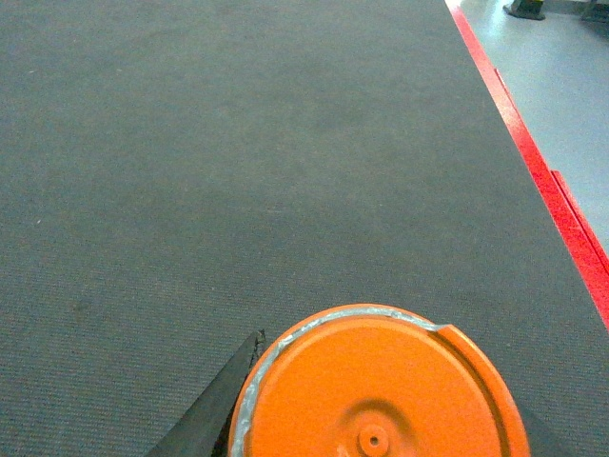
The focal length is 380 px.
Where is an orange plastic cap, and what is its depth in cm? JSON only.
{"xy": [381, 390], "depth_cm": 6.4}
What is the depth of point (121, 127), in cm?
41.2
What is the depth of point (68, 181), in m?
0.347
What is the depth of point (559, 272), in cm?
32.0
